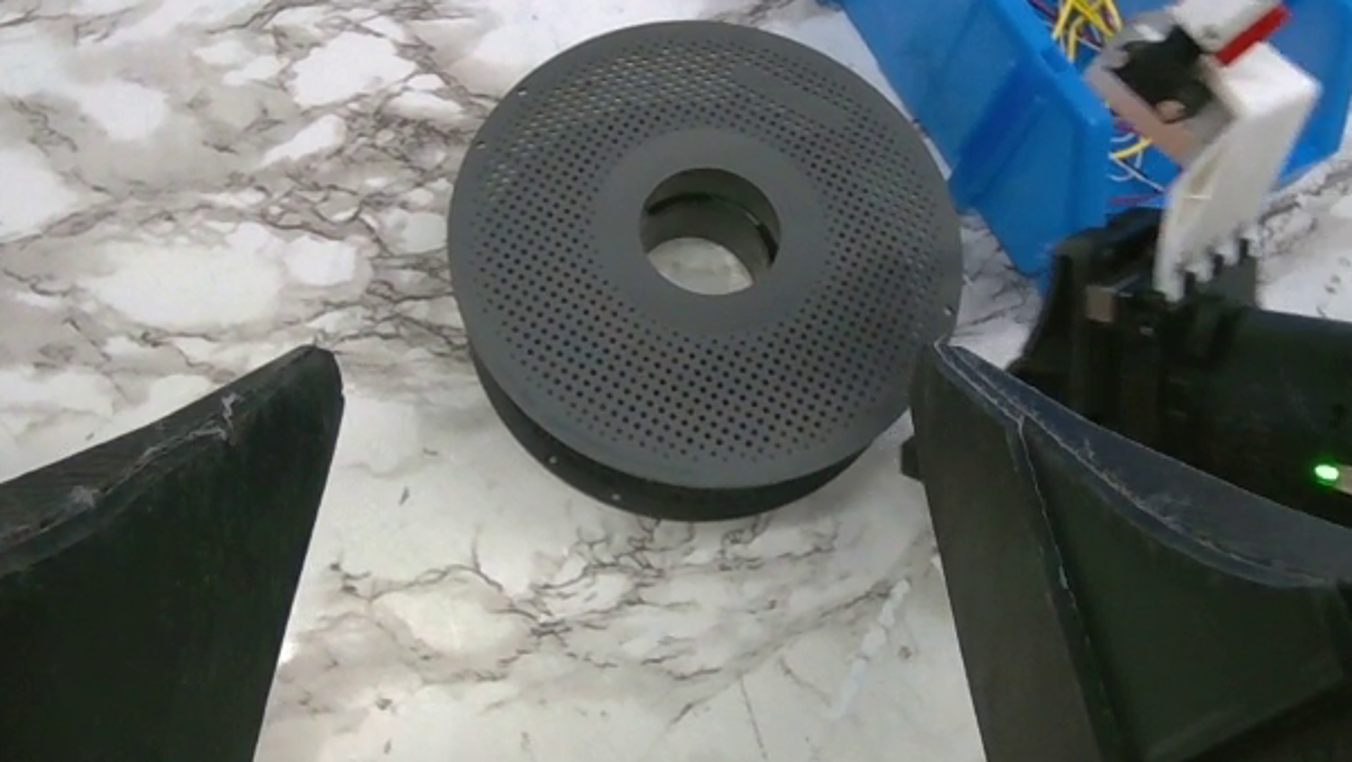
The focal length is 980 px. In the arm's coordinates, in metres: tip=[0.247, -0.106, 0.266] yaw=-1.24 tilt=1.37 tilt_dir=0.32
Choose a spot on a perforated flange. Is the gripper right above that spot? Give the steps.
Perforated flange: pixel (692, 401)
Spot straight below the gripper: (598, 611)
Gap right in the image ≈ 0.030 m
Gap up in the image ≈ 0.062 m
Image right, in the arm's axes = (cos(yaw), sin(yaw)) = (cos(-1.24), sin(-1.24)) = (0.325, -0.946)
Image up, in the arm's axes = (-sin(yaw), cos(yaw)) = (0.946, 0.325)
Move = gap right * image right + gap up * image up = 0.030 * (0.325, -0.946) + 0.062 * (0.946, 0.325) = (0.068, -0.008) m
New position = tip + move = (0.247, -0.106) + (0.068, -0.008) = (0.315, -0.114) m
Distance to move = sqrt(0.068^2 + (-0.008)^2) = 0.068 m
Lined up (within 0.02 m)? 0.068 >= 0.02, so no
